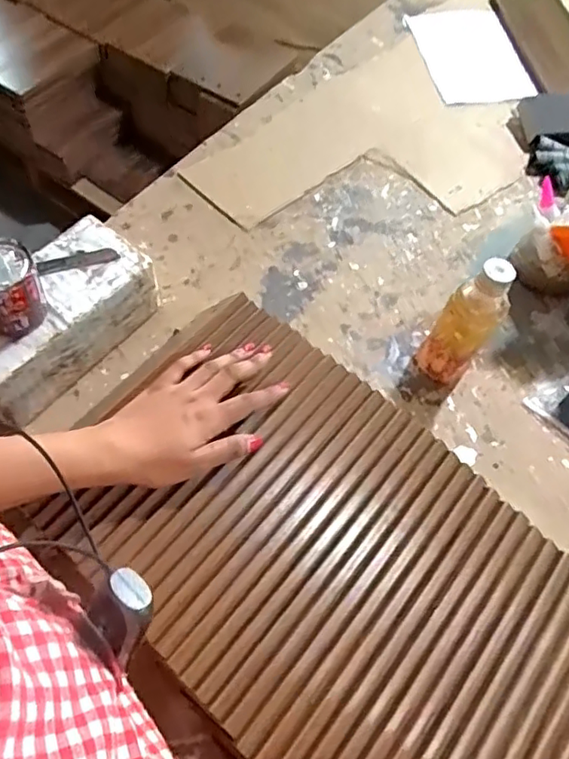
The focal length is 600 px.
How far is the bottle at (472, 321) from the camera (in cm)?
62.7
